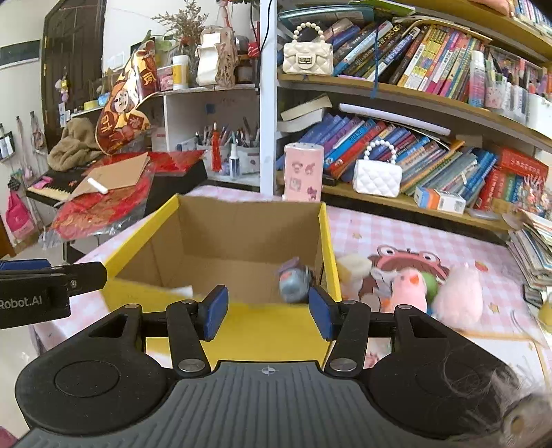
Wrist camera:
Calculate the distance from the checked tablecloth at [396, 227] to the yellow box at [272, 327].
46.9 cm
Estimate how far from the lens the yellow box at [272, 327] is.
20.6 cm
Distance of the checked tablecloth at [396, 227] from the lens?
55.5 cm
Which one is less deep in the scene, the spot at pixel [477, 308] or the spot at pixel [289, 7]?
The spot at pixel [477, 308]
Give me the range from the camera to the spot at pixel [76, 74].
117.3 cm
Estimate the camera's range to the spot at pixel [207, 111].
97.9 cm
